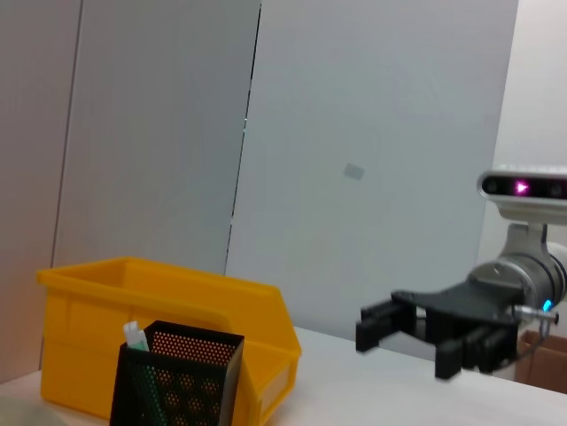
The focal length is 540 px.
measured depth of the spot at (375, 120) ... 0.86 m
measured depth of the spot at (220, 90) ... 0.84 m
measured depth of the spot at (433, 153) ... 0.84 m
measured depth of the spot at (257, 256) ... 0.93 m
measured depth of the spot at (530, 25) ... 2.43 m
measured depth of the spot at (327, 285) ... 0.89 m
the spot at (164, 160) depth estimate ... 0.72 m
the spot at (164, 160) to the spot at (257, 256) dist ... 0.28 m
